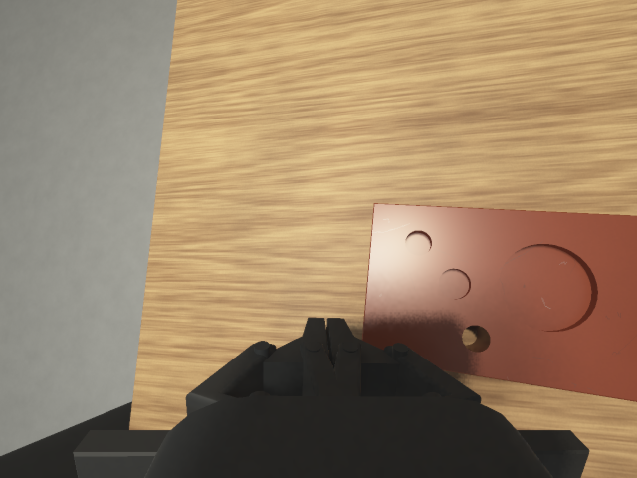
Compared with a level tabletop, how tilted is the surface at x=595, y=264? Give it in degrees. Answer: 1
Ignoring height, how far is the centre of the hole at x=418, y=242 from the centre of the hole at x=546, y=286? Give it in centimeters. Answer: 5.6
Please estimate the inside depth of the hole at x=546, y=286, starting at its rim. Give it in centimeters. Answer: 0.4
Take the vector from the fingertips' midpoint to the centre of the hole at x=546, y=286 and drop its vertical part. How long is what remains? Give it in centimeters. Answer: 9.2
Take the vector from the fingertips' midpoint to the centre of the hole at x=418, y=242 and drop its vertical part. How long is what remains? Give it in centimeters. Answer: 5.4
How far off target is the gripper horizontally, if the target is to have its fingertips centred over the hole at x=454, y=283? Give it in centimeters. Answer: 5.6
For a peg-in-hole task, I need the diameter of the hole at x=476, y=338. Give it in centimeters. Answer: 1.1
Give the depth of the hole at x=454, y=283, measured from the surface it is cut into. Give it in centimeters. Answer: 0.4
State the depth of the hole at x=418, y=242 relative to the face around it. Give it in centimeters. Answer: 0.6
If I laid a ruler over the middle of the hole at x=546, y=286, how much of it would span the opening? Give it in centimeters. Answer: 3.7
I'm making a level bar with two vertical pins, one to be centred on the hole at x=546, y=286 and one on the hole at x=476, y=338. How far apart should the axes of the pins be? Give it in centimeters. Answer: 3.7
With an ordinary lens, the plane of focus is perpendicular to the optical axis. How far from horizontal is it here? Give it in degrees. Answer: 16
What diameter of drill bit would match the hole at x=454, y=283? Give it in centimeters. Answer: 1.4
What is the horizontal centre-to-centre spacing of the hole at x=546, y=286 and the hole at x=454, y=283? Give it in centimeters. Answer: 3.7
